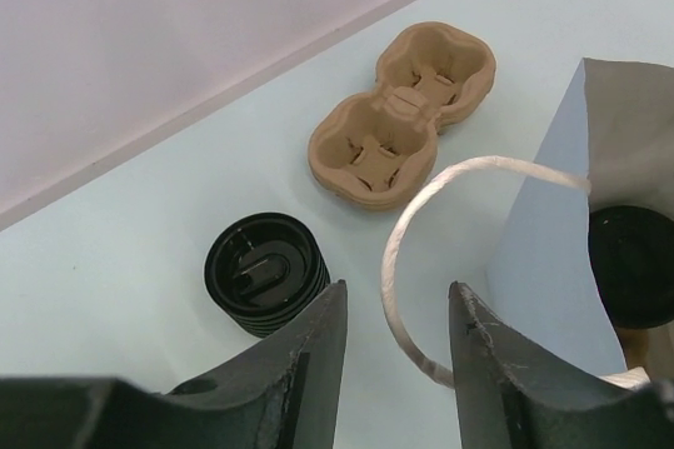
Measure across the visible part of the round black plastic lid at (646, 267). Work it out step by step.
True size ≈ 8.1 cm
Endpoints: (635, 207), (658, 325)
Size in pixels = √((658 - 635)² + (325 - 207)²) = 120 px
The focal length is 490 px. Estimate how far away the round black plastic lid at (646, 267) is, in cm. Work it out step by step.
Distance from the camera = focal length × true size / size in pixels = 490 × 8.1 / 120 = 33.1 cm
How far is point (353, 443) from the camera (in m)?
0.40
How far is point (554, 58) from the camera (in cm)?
55.7
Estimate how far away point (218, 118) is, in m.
0.53
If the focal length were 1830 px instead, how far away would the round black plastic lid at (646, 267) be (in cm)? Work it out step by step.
Distance from the camera = focal length × true size / size in pixels = 1830 × 8.1 / 120 = 123.5 cm
